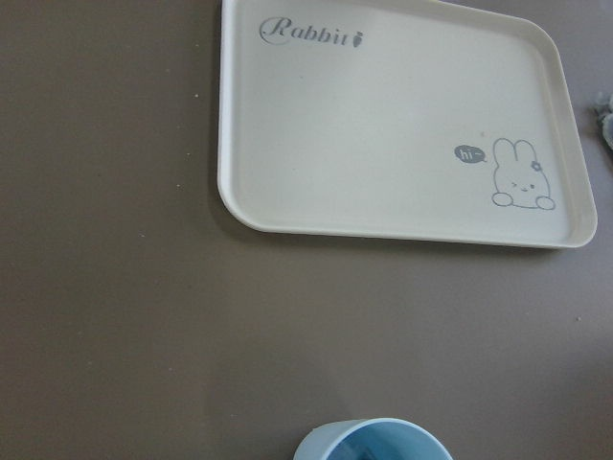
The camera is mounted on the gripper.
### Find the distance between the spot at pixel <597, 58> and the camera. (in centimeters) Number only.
44

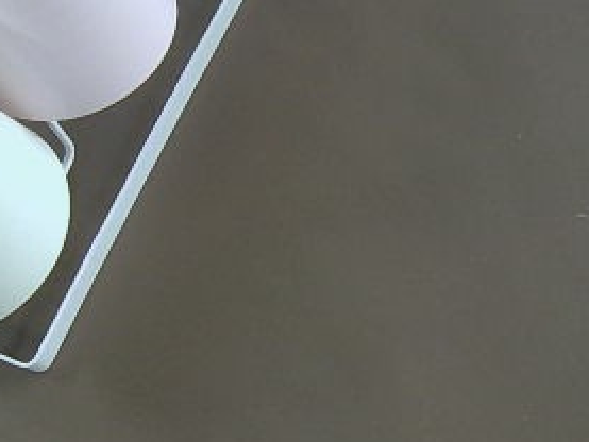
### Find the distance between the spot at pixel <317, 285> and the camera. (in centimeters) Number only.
39

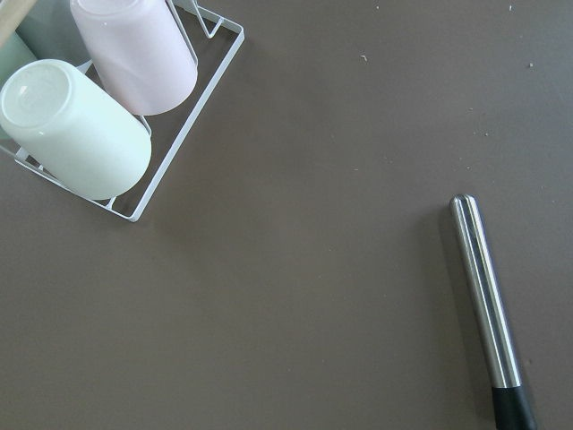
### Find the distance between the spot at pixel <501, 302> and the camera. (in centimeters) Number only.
37

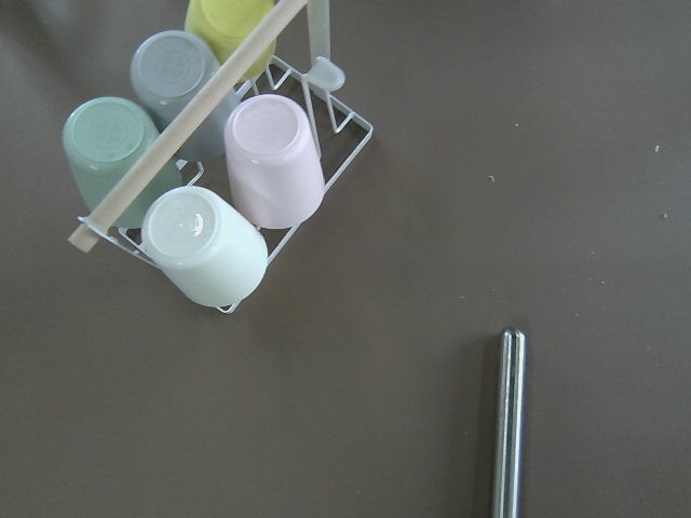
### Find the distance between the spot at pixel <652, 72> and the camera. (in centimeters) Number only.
53

